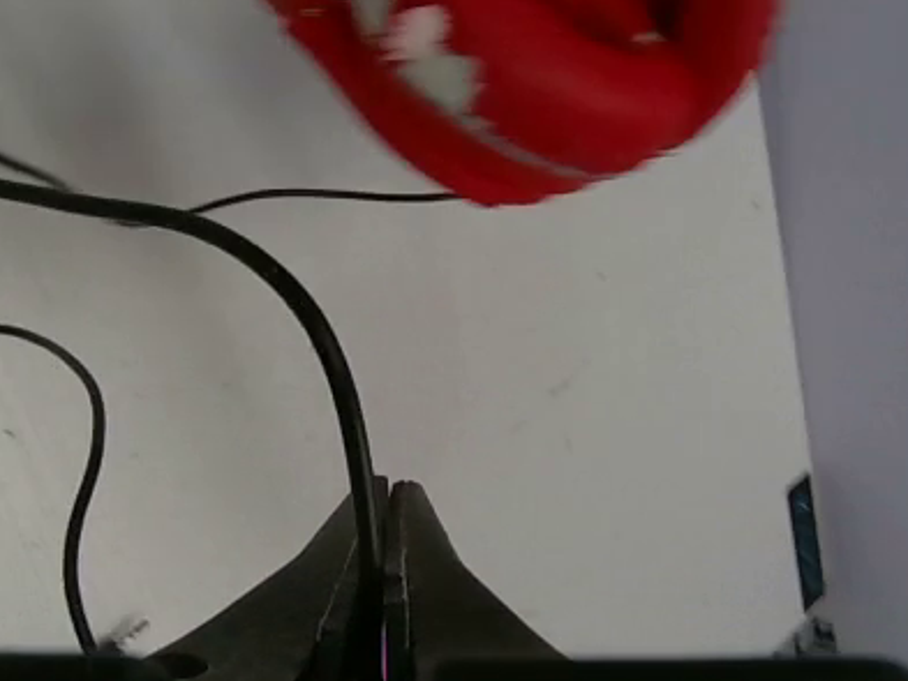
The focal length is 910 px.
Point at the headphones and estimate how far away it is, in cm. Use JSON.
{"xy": [534, 38], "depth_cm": 19.7}
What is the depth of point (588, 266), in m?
0.510
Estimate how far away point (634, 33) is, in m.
0.223
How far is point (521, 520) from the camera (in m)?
0.497
